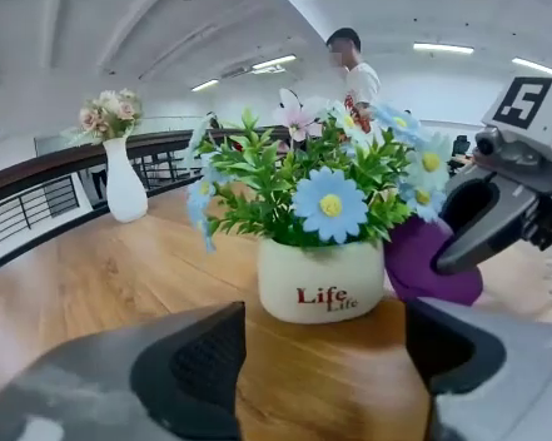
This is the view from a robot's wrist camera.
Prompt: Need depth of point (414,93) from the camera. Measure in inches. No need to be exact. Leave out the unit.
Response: 119

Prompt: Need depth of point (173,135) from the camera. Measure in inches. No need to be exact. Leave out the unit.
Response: 31

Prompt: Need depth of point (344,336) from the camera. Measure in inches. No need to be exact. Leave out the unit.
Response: 6

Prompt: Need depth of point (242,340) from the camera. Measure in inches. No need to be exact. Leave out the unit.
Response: 3

